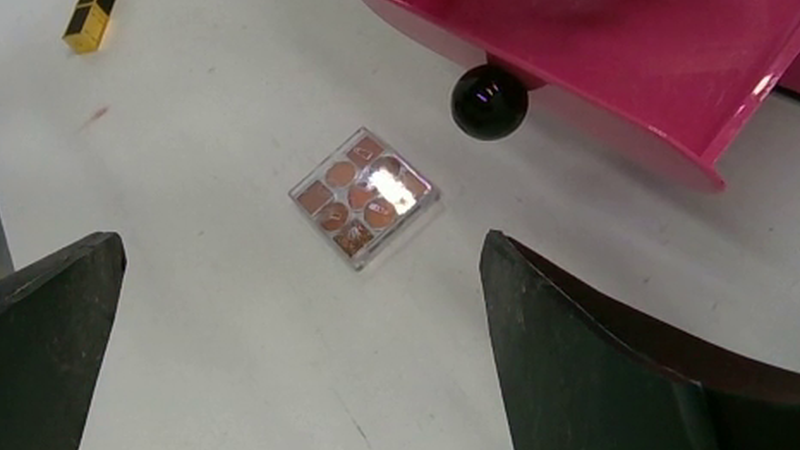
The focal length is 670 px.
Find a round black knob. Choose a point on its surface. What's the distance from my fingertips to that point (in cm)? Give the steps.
Where the fingertips would meet: pixel (301, 250), depth ≈ 14.9 cm
Round black knob: pixel (488, 95), depth ≈ 26.4 cm
Forward = object depth − fingertip depth = 26.4 − 14.9 = 11.5 cm
Right of the fingertips ≈ 6.9 cm
Down from the fingertips ≈ -4.8 cm
Straight-line distance = √(forward² + right² + down²) = √(11.5² + 6.9² + (-4.8)²) = 14.2 cm
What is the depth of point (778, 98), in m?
0.35
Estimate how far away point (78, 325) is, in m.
0.12
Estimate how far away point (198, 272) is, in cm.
42.9
